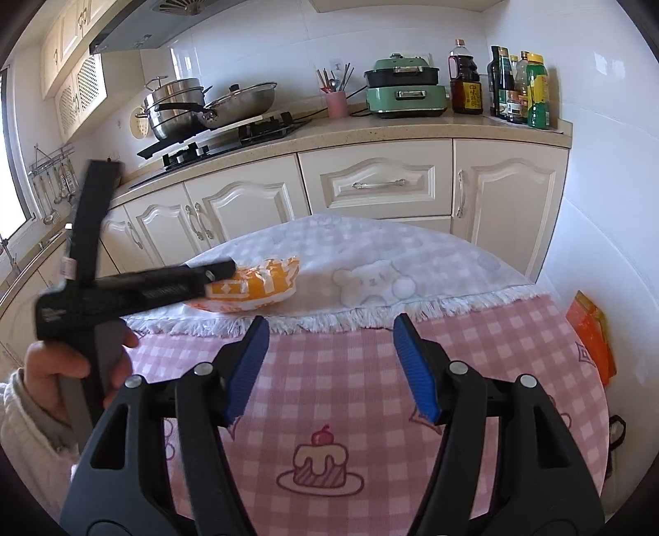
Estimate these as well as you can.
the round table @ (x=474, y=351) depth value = 16.4 centimetres
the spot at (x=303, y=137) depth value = 58.8 centimetres
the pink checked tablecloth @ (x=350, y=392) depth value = 16.2 centimetres
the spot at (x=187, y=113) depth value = 81.4 centimetres
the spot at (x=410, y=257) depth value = 26.9 centimetres
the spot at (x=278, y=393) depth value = 16.8 centimetres
